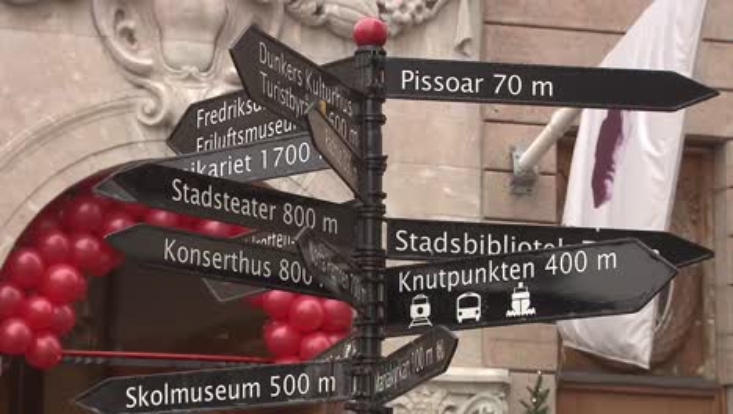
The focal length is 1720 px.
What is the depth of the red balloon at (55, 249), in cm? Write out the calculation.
Edges: (34, 245), (71, 245)
Physical size ~ 25.0 cm
Size in the image = 71 - 34 = 37 px
Distance from the camera = focal length * physical size / size in the image = 1720 * 25.0 / 37 = 1162.2 cm
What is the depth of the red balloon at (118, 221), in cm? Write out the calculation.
Edges: (100, 231), (134, 219)
Physical size ~ 24.9 cm
Size in the image = sqrt((134 - 100)**2 + (231 - 219)**2) = 36 px
Distance from the camera = focal length * physical size / size in the image = 1720 * 24.9 / 36 = 1189.7 cm
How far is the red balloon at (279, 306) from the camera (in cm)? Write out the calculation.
Edges: (262, 298), (295, 298)
Physical size ~ 22.9 cm
Size in the image = 295 - 262 = 33 px
Distance from the camera = focal length * physical size / size in the image = 1720 * 22.9 / 33 = 1193.6 cm
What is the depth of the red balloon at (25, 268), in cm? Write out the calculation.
Edges: (33, 249), (16, 284)
Physical size ~ 26.5 cm
Size in the image = sqrt((33 - 16)**2 + (284 - 249)**2) = 39 px
Distance from the camera = focal length * physical size / size in the image = 1720 * 26.5 / 39 = 1168.7 cm
